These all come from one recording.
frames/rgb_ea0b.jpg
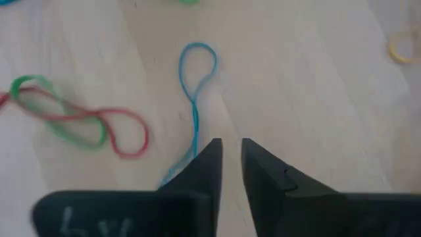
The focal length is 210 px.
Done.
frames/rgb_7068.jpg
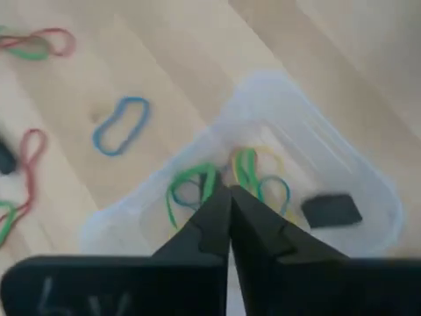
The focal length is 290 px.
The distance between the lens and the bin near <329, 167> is 26.2 centimeters.
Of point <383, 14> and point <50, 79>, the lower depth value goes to point <383, 14>.
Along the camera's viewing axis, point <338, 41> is 26.8 centimeters out.
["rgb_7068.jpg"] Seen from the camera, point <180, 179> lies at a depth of 27.5 centimeters.
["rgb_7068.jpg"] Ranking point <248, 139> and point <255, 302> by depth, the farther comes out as point <248, 139>.
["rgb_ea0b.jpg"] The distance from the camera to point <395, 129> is 15.5 centimeters.
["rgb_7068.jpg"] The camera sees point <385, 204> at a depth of 25.4 centimeters.
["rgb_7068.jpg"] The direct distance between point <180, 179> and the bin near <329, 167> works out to 13.9 centimeters.
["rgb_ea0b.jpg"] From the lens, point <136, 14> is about 15.9 centimeters away.
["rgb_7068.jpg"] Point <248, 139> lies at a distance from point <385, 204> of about 13.3 centimeters.
